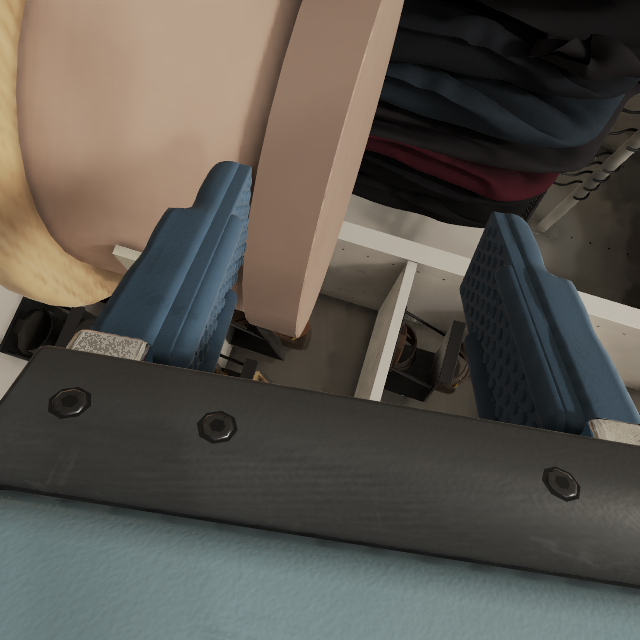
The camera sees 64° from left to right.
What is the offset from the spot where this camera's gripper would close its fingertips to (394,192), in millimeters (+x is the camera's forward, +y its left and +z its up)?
(715, -113, 189)

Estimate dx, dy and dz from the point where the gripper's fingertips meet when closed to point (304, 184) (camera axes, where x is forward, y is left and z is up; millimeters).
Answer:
(65, 19, 31)

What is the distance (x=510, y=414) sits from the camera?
109mm

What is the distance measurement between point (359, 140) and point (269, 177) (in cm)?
12.6

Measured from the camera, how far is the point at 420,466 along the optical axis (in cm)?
6.3

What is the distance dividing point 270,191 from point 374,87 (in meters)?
0.139

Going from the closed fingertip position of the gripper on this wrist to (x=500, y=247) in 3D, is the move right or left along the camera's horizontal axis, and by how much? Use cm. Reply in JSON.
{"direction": "right", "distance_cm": 3.3}

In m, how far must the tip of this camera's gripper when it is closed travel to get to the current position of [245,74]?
0.106

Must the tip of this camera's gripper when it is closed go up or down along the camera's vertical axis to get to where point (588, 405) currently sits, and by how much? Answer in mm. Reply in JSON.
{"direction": "down", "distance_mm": 41}

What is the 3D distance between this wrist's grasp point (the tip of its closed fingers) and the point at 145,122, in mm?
127

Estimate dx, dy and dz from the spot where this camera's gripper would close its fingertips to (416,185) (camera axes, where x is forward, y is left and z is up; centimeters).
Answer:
(66.9, -14.1, 18.8)

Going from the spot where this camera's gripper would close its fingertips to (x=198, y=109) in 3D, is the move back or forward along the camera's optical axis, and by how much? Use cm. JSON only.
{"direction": "forward", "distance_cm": 6.6}

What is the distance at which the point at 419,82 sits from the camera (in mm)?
618

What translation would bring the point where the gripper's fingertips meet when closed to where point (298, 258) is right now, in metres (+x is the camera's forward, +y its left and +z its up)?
(0.085, 0.022, 0.002)

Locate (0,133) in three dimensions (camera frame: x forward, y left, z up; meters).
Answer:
(0.223, 0.139, 0.081)

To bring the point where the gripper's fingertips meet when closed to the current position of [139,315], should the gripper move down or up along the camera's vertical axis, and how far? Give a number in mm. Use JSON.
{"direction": "down", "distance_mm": 25}

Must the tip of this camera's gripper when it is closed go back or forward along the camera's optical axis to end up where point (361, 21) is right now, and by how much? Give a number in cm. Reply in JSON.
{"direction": "forward", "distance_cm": 5.3}

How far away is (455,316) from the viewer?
3.621ft

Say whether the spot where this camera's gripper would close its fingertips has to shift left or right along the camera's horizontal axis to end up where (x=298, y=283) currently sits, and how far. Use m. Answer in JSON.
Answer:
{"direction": "left", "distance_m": 0.023}

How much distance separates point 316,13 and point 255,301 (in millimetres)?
133
